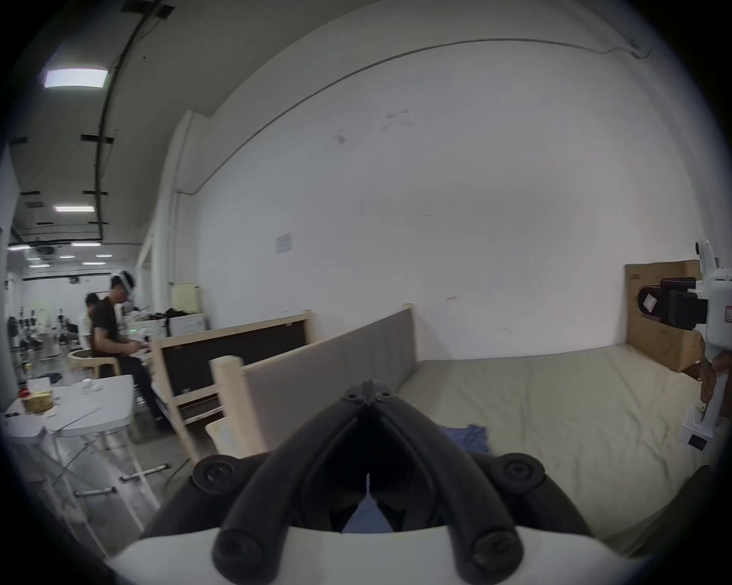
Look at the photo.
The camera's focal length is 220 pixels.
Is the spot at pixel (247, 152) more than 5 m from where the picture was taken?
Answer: no
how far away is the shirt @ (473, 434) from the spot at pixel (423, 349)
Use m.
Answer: approx. 0.86 m
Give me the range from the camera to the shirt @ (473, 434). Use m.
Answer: approx. 0.53 m
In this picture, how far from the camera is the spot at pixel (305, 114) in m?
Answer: approx. 1.78 m
